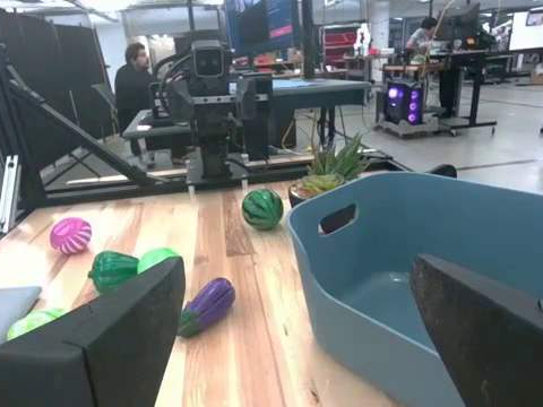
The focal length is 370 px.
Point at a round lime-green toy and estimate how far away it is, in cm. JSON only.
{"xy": [34, 317], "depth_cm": 33.0}
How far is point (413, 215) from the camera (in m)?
0.385
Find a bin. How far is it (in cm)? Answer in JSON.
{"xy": [540, 242], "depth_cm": 31.2}
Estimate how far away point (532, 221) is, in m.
0.314
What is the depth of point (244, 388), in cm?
29.2
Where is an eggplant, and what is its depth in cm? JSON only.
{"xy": [208, 306], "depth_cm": 35.5}
